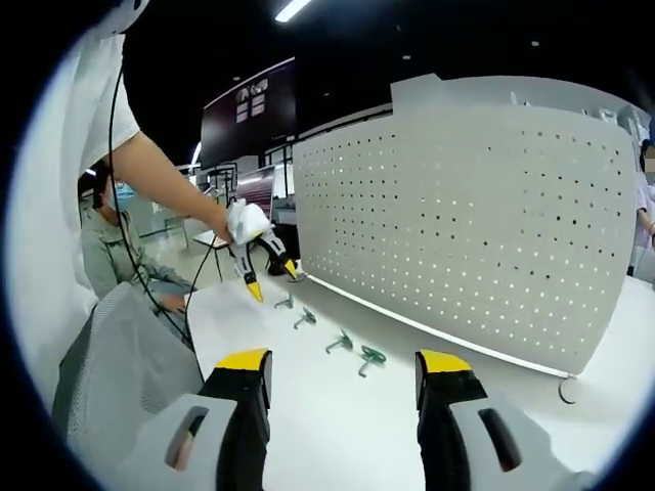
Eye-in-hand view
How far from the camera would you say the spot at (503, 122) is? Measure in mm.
approximately 180 millimeters

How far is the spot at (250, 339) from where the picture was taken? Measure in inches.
approximately 13.8 inches

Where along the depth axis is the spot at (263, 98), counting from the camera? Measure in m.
approximately 0.621 meters

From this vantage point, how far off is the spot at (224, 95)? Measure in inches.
approximately 27.0 inches

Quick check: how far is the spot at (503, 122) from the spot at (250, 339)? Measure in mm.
approximately 525 millimeters

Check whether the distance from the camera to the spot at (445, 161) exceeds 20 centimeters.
yep

